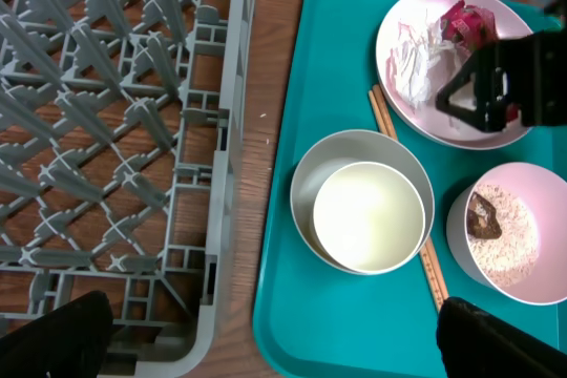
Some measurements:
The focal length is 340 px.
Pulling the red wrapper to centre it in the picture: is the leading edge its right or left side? left
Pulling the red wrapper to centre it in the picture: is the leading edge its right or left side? left
